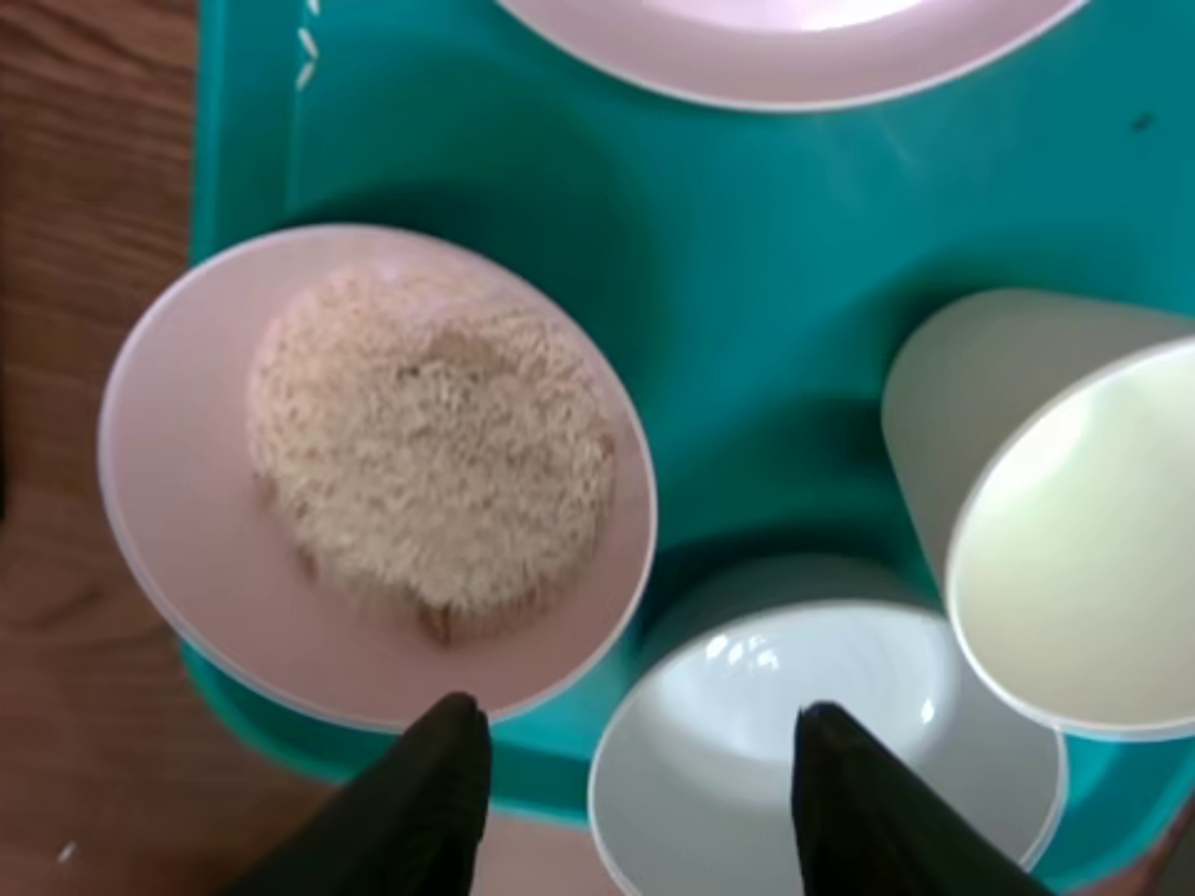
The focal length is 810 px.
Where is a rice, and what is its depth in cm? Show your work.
Pixel: (429, 424)
Opposite edges: (262, 347), (595, 541)
Size in the image = sqrt((595 - 262)^2 + (541 - 347)^2) = 385 px
Actual size ≈ 9.6 cm
Depth = focal length * actual size / size in the image = 810 * 9.6 / 385 = 20.2 cm
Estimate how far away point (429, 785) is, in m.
0.071
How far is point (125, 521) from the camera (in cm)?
17.4
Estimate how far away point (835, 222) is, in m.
0.195
